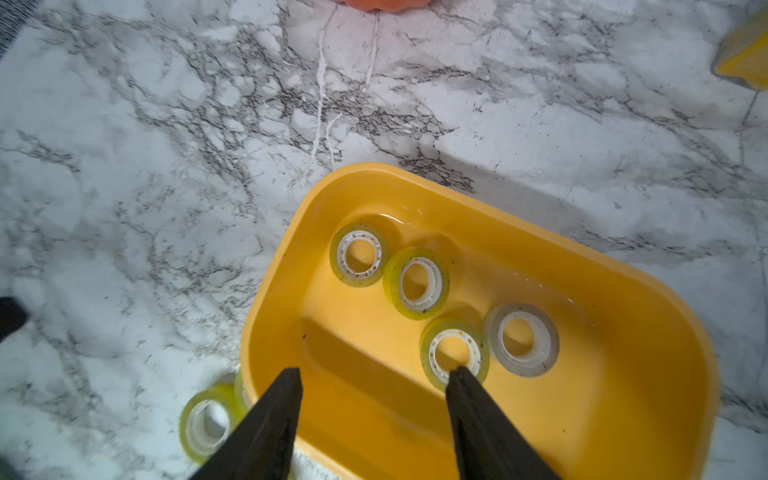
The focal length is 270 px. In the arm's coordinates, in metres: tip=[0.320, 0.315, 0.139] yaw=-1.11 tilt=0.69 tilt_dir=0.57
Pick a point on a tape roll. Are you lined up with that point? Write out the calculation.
Tape roll: at (422, 307)
Where the gripper would land, going straight down: (391, 339)
Gap right in the image ~ 0.024 m
Gap up in the image ~ 0.024 m
Image right, in the arm's axes = (cos(yaw), sin(yaw)) = (cos(-1.11), sin(-1.11)) = (0.445, -0.896)
Image up, in the arm's axes = (-sin(yaw), cos(yaw)) = (0.896, 0.445)
Move = gap right * image right + gap up * image up = 0.024 * (0.445, -0.896) + 0.024 * (0.896, 0.445) = (0.032, -0.011) m
Goal = tip + move = (0.320, 0.315) + (0.032, -0.011) = (0.352, 0.304) m
Length of the move = sqrt(0.032**2 + (-0.011)**2) = 0.034 m
Lined up (within 0.02 m)? 0.034 >= 0.02, so no
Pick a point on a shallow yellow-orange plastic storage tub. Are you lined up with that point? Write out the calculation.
Shallow yellow-orange plastic storage tub: at (614, 415)
Where the gripper would land, going straight down: (391, 339)
Gap right in the image ~ 0.148 m
Gap up in the image ~ -0.040 m
Image right, in the arm's axes = (cos(yaw), sin(yaw)) = (cos(-1.11), sin(-1.11)) = (0.445, -0.896)
Image up, in the arm's axes = (-sin(yaw), cos(yaw)) = (0.896, 0.445)
Move = gap right * image right + gap up * image up = 0.148 * (0.445, -0.896) + (-0.040) * (0.896, 0.445) = (0.030, -0.150) m
Goal = tip + move = (0.320, 0.315) + (0.030, -0.150) = (0.350, 0.165) m
Length of the move = sqrt(0.030**2 + (-0.150)**2) = 0.153 m
Lined up (within 0.02 m)? 0.153 >= 0.02, so no
